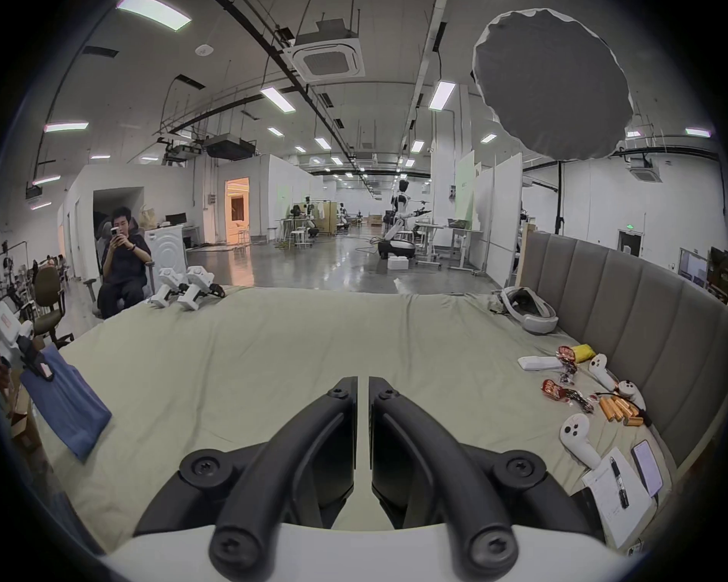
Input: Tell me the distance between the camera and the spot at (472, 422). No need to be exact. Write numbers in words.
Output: Three hundred twenty-eight millimetres
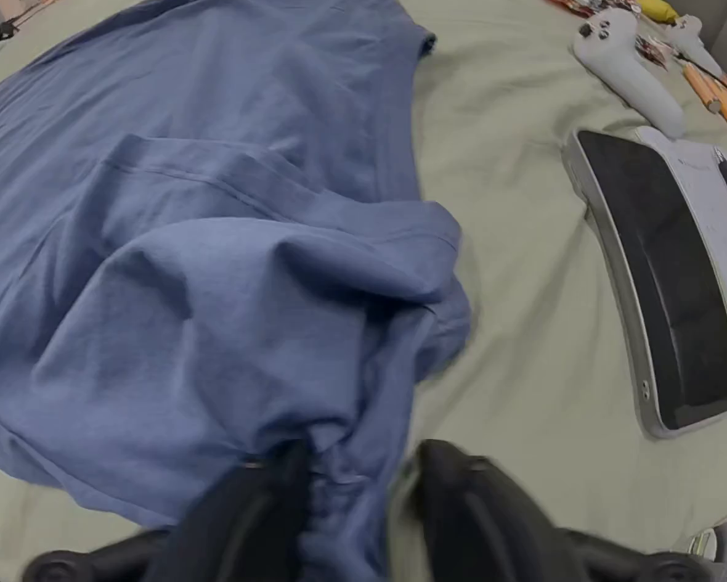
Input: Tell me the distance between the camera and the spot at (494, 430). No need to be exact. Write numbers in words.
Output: One hundred eleven millimetres
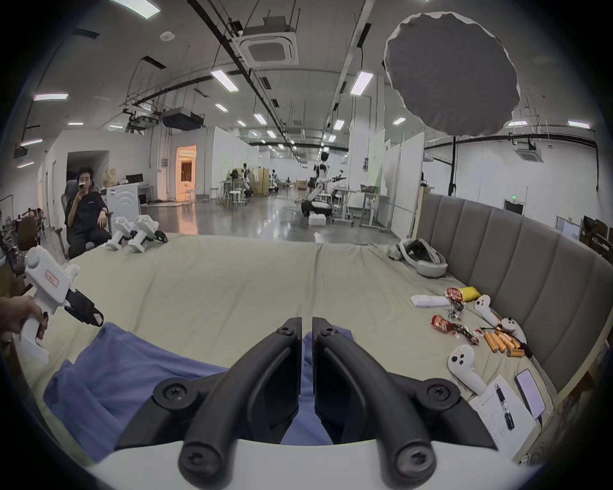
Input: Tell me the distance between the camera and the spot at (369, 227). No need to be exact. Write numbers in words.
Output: Three thousand seven hundred thirty-three millimetres
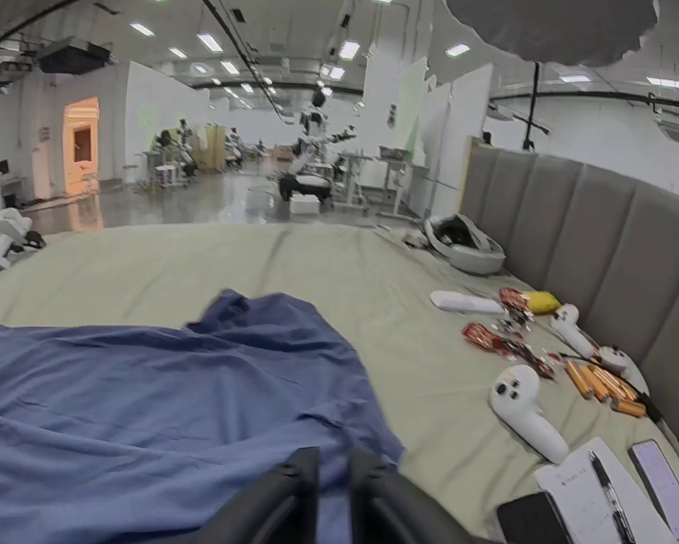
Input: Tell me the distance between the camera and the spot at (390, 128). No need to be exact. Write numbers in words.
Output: Five thousand four hundred twelve millimetres
